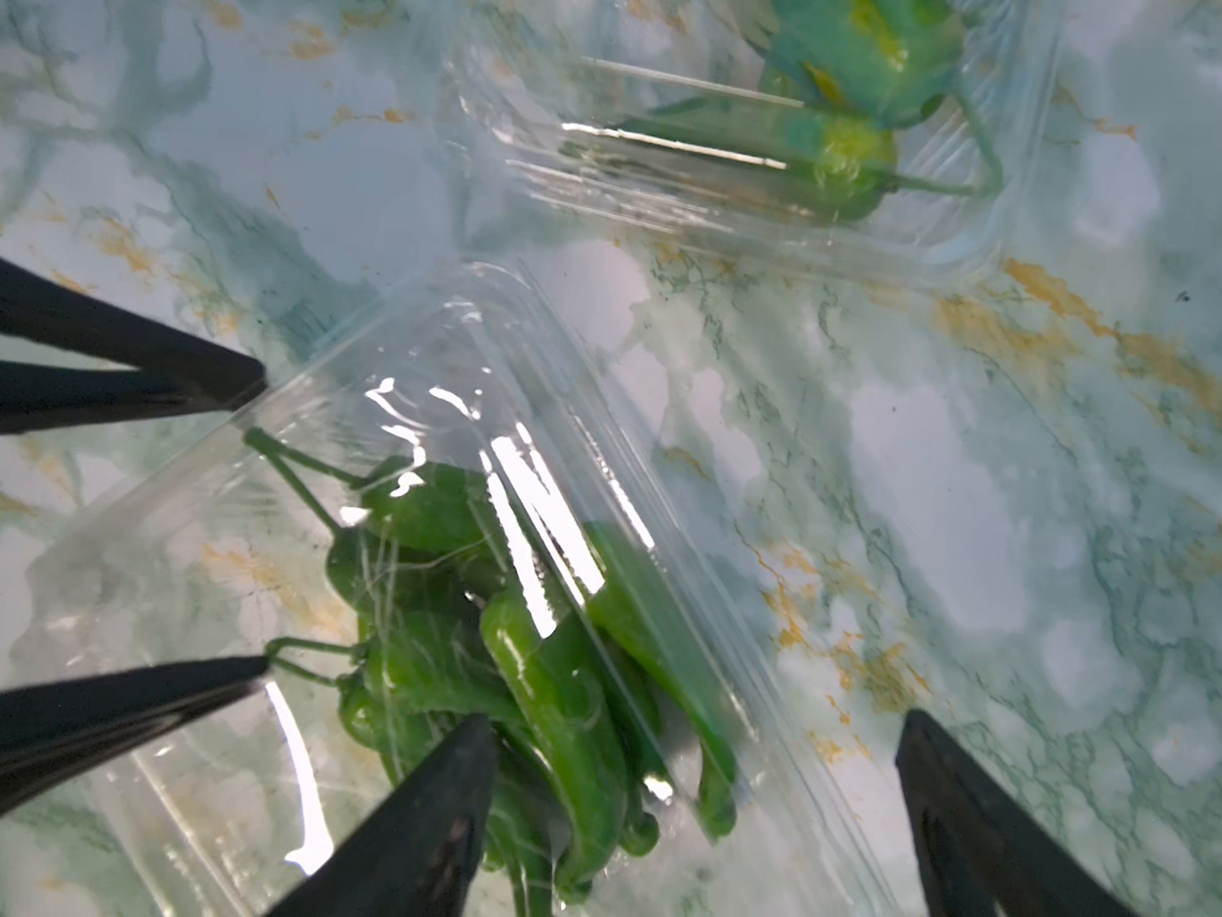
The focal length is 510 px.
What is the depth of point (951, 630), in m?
0.165
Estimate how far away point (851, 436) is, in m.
0.166
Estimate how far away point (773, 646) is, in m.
0.166
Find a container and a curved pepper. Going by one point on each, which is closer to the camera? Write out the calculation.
Container: at (192, 590), depth ≈ 17.4 cm
Curved pepper: at (549, 670), depth ≈ 12.1 cm
Depths: 12.1 < 17.4
Closer: curved pepper
